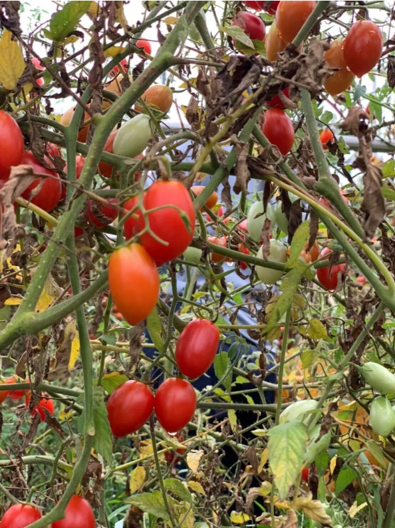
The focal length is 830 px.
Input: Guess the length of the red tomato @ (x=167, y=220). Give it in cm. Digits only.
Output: 4.8
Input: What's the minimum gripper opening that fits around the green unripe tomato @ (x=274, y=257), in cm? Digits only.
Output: 2.5
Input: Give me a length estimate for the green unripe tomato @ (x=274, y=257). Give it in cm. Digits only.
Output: 3.8
